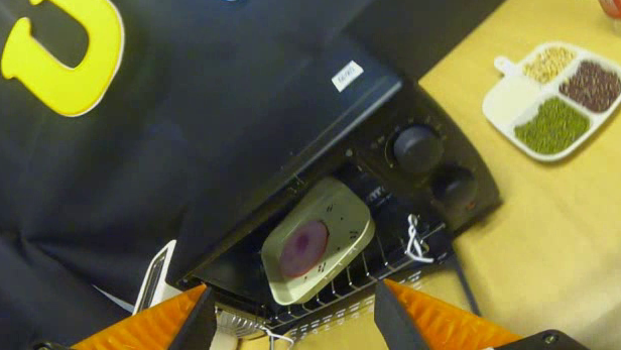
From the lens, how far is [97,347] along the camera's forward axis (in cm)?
7.6

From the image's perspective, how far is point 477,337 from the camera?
0.087 metres

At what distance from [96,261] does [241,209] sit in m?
0.770

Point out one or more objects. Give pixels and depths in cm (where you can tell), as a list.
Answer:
- black electric oven (304, 128): 28.3 cm
- pale plate (317, 241)

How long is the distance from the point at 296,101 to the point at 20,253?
105.4 cm

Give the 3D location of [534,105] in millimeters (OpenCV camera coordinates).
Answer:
(251, -81, 289)

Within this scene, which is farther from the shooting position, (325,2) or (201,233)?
(325,2)

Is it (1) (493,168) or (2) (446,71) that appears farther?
(2) (446,71)

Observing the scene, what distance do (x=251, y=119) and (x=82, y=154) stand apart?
14.71 inches

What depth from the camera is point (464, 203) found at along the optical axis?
0.818 feet

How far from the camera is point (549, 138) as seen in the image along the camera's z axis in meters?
0.257

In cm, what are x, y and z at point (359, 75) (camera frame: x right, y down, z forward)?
(4.3, -9.6, 26.2)

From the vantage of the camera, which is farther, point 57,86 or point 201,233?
point 57,86

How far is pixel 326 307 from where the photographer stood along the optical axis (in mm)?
341

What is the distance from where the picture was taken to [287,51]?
1.477 ft

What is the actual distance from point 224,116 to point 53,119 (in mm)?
368

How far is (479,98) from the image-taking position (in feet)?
1.276

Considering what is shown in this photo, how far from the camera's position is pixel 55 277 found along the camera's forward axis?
0.754 meters
